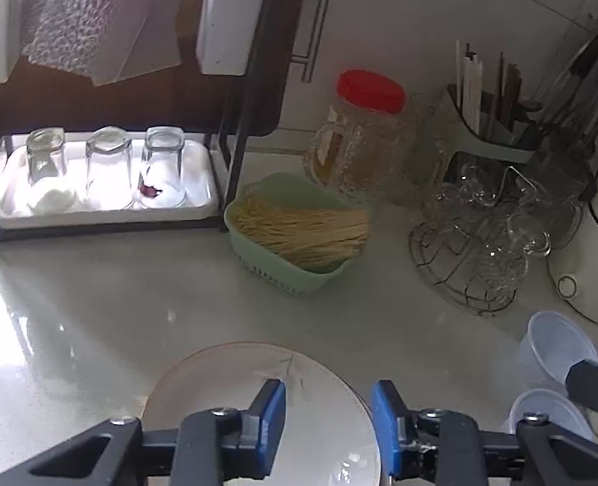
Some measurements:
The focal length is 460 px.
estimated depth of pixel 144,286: 0.457 m
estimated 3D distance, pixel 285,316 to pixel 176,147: 0.224 m
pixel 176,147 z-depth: 0.500 m
